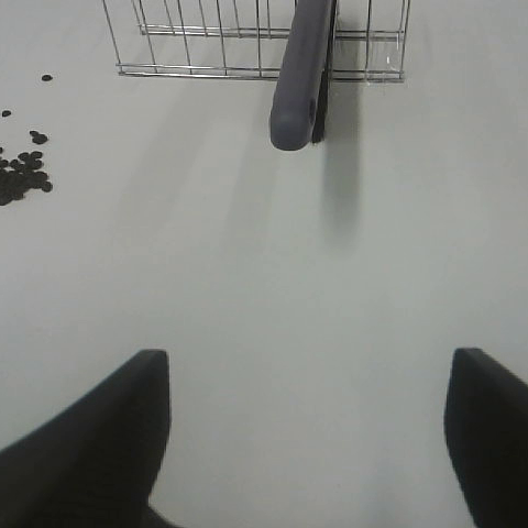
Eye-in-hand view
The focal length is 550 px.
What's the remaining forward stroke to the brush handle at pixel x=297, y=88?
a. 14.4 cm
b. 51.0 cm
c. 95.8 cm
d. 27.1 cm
d

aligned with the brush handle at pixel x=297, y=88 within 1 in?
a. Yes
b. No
b

